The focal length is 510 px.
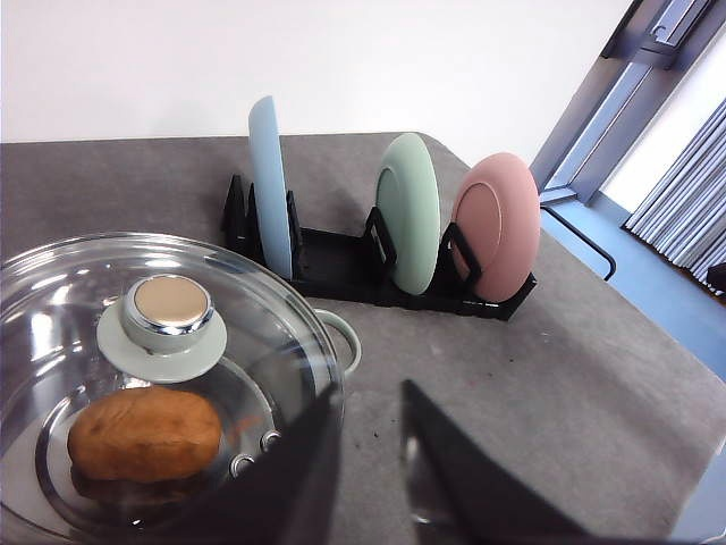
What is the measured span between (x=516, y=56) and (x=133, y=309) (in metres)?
1.141

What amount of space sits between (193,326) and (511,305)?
20.63 inches

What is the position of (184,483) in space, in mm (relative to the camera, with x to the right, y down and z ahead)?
(-141, 154, 378)

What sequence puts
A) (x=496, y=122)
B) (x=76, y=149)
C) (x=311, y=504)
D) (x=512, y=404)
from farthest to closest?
(x=496, y=122)
(x=76, y=149)
(x=512, y=404)
(x=311, y=504)

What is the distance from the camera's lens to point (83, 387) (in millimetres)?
392

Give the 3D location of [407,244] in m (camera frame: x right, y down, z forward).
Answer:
(0.035, -0.031, 0.594)

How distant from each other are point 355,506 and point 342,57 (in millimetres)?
716

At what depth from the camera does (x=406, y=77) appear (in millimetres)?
1018

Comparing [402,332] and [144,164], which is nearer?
[402,332]

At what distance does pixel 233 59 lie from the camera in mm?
755

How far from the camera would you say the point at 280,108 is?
0.877 meters

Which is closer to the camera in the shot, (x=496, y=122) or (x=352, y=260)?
(x=352, y=260)

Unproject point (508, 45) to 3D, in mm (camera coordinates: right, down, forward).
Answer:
(290, -500, 1147)

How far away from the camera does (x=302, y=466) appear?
9.2cm

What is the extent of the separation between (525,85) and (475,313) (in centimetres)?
82.9

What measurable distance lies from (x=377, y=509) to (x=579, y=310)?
53.2 centimetres

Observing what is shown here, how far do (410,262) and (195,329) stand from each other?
349mm

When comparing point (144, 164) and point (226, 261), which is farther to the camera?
point (144, 164)

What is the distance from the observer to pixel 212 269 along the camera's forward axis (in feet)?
1.367

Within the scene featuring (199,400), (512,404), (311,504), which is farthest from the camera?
(512,404)

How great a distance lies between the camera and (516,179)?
2.041ft

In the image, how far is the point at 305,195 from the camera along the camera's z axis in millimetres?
795

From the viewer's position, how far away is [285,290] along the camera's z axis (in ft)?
1.375
